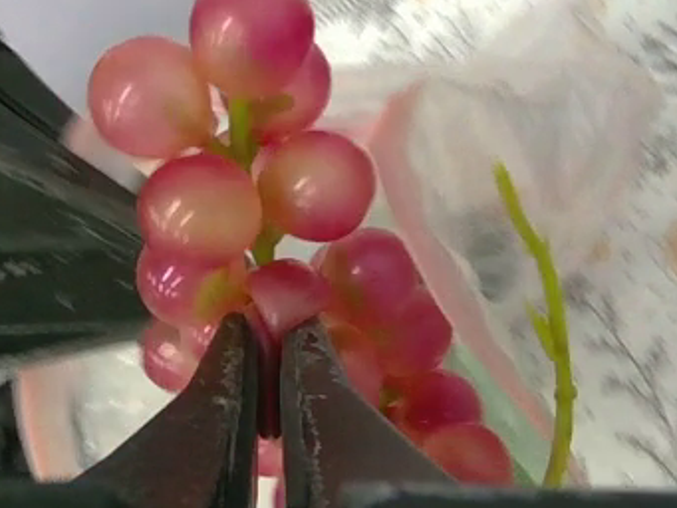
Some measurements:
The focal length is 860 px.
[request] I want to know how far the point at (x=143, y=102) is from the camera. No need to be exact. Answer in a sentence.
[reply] It's roughly 121 mm from the lens.
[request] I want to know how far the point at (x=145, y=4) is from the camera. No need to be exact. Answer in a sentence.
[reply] It's roughly 683 mm from the lens.
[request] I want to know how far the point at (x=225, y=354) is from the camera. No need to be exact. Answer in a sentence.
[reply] It's roughly 117 mm from the lens.
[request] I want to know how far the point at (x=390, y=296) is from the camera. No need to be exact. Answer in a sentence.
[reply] It's roughly 146 mm from the lens.
